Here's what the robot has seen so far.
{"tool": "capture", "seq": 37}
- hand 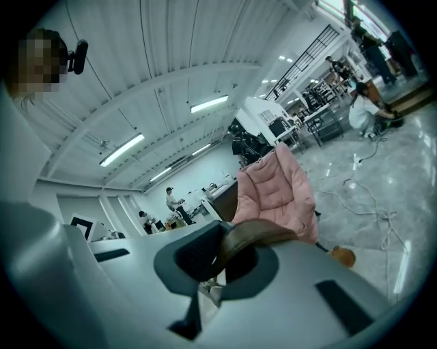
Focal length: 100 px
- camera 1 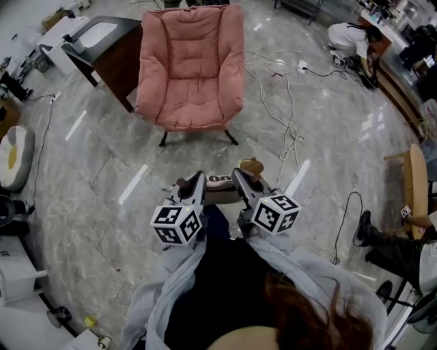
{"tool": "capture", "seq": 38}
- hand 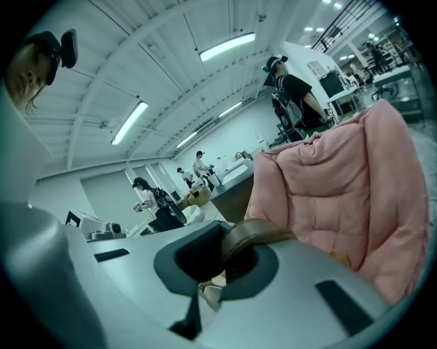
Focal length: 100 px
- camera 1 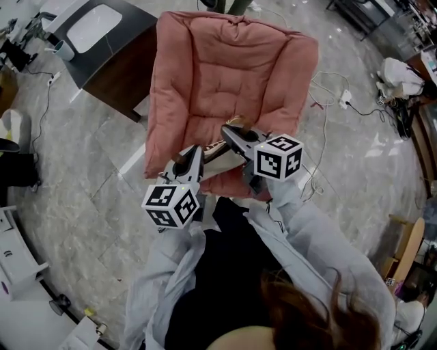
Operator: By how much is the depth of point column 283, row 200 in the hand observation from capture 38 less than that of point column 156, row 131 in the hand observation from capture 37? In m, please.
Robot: 2.02
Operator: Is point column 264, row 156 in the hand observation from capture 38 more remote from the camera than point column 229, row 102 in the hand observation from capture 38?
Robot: no
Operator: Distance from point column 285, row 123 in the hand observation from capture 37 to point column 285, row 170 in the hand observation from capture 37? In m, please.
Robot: 3.12
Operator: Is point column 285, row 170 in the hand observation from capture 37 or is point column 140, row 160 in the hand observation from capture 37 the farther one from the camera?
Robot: point column 140, row 160 in the hand observation from capture 37
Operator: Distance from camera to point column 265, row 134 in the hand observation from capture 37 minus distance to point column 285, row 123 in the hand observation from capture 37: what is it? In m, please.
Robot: 0.51
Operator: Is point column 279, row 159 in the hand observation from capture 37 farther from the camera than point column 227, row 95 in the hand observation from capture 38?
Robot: no
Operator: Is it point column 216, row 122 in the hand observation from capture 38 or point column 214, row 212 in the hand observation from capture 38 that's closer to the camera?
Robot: point column 214, row 212 in the hand observation from capture 38
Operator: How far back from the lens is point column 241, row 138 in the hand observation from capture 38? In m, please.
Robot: 4.50
